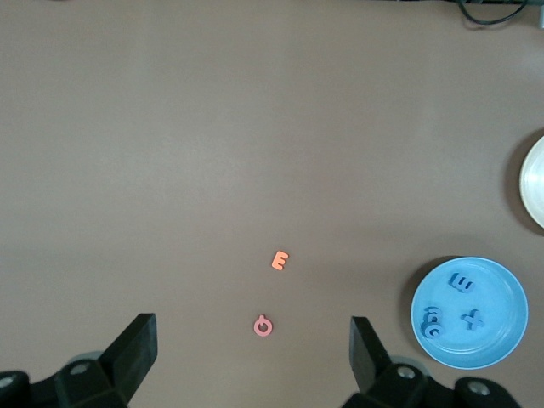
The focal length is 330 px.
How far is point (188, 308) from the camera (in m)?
0.608
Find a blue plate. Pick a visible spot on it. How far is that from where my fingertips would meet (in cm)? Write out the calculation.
Where the fingertips would meet: pixel (253, 332), depth ≈ 16.4 cm
Blue plate: pixel (469, 303), depth ≈ 58.2 cm
Forward = object depth − fingertip depth = 58.2 − 16.4 = 41.8 cm
Right of the fingertips ≈ 35.7 cm
Down from the fingertips ≈ 10.9 cm
Total distance = √(forward² + right² + down²) = √(41.8² + 35.7² + 10.9²) = 56.0 cm
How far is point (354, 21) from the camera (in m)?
0.571
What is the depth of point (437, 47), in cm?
56.8
